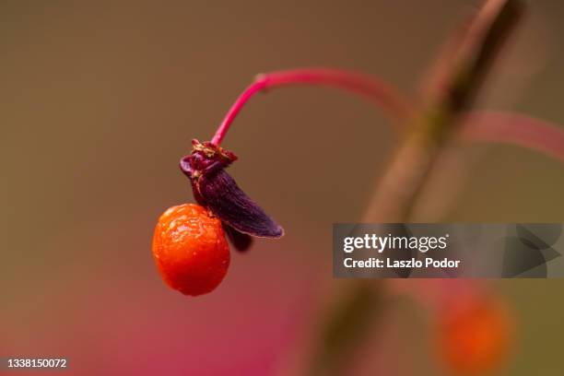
| Euclidean the orange-red berry @ <191, 249>–the dried purple husk @ <226, 194> | 5mm |
